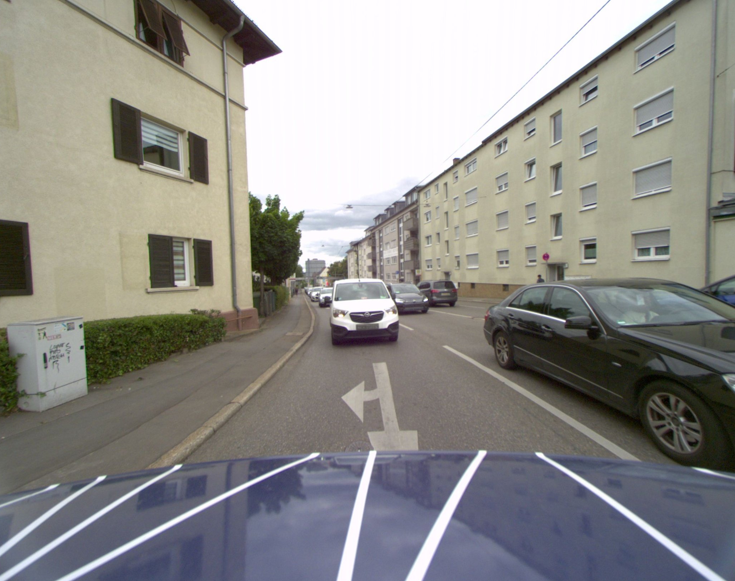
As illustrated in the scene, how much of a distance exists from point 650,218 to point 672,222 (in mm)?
974

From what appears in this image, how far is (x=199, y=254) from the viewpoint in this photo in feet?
29.8

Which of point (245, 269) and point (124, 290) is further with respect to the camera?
point (245, 269)

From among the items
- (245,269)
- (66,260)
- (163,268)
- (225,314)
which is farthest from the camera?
(245,269)

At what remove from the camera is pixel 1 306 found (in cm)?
569

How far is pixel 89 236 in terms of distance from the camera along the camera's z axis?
22.5 feet

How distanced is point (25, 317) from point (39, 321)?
0.68ft

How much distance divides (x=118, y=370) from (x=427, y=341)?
22.2ft

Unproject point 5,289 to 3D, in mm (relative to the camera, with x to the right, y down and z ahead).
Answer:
(-6210, -12, 5691)

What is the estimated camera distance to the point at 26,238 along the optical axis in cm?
598

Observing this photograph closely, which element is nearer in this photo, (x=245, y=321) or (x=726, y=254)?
(x=245, y=321)

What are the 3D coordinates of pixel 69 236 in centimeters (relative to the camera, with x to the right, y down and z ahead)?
(-588, -106, 653)

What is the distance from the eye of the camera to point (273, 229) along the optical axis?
1482 cm

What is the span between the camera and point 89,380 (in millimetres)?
4785

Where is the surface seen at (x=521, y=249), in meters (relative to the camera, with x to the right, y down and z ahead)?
(10.97, -2.87, 22.85)

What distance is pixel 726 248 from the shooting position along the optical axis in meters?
11.7

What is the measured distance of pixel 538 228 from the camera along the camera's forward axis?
2103 centimetres

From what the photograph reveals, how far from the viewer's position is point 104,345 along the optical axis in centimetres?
497

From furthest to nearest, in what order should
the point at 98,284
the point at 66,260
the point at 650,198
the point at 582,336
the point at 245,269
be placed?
the point at 650,198, the point at 245,269, the point at 98,284, the point at 66,260, the point at 582,336

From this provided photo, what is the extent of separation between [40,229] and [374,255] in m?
61.6

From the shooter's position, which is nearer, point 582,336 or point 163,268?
point 582,336

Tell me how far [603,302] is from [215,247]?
9.40 meters

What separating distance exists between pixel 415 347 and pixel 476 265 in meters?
22.9
